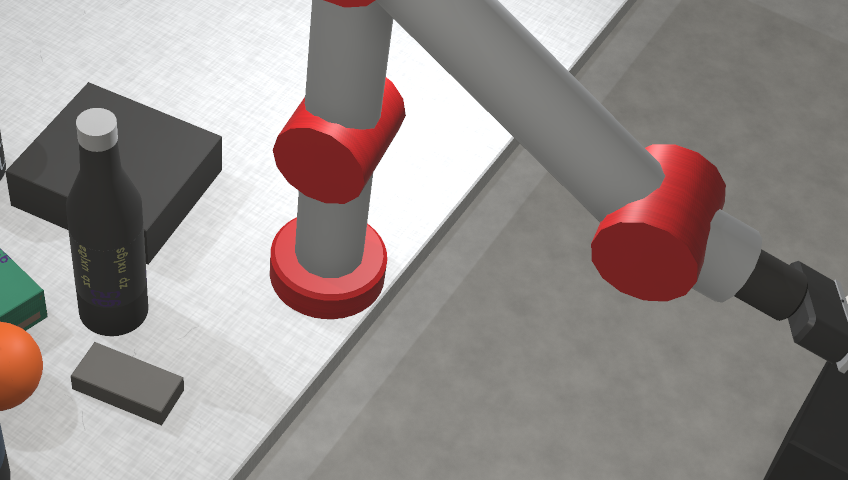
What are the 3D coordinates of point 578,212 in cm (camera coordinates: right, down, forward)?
(29.0, -5.2, 264.3)

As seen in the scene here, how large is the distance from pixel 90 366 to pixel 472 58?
1.410ft

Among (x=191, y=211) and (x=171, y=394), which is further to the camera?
(x=191, y=211)

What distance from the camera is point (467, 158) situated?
1.40 meters

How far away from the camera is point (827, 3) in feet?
10.31

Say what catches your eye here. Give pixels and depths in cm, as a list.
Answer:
- bottle [106,232]: 111.3 cm
- block [127,383]: 116.2 cm

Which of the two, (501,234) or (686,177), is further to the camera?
(501,234)

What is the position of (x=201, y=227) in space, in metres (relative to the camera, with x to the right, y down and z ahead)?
(-0.207, -0.012, 1.307)

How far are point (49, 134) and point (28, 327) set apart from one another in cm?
19.4

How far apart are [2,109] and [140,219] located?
32.2cm

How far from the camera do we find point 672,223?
39.00 inches

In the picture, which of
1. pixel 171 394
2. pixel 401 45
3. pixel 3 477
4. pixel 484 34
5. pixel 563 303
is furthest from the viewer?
pixel 563 303

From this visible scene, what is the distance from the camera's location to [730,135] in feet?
9.27

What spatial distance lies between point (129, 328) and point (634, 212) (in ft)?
1.54

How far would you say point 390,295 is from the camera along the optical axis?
1299 millimetres

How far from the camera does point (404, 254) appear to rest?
1.31 meters

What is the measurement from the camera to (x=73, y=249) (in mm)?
1147

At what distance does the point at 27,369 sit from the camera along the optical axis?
44.27 inches
